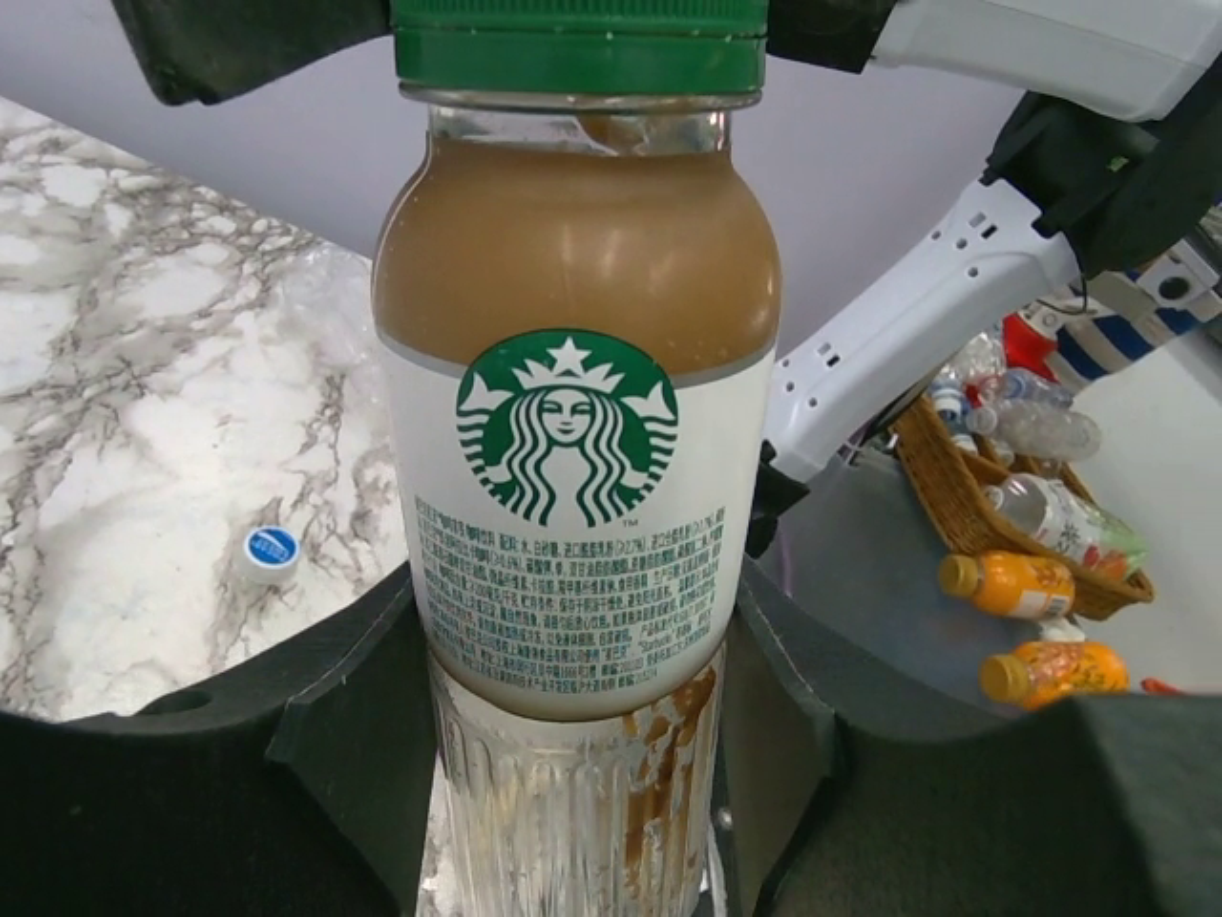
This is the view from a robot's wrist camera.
Would the gripper need to open less wide for the bottle at (1007, 583) than for the blue-white cap at (270, 554)? Answer: no
Would it be a mistake to say the blue-white cap at (270, 554) is smaller than the bottle at (1007, 583)? Answer: no
With y pointing up, when moving the mouse from the blue-white cap at (270, 554) to the green cap at (482, 46), is the vertical offset negative or positive? Answer: positive
If the blue-white cap at (270, 554) were shoved straight away from the green cap at (482, 46), which way would it slide in the camera's view, left or right? Answer: left
Suppose a robot labels objects in order along a horizontal pass, and the bottle at (1007, 583) gets an earlier label than the green cap at (482, 46). Did it start at the right or left? Answer: right
If this photo is mirrored horizontally, which side of the blue-white cap at (270, 554) will the bottle at (1007, 583) be on, right or left? Answer: left
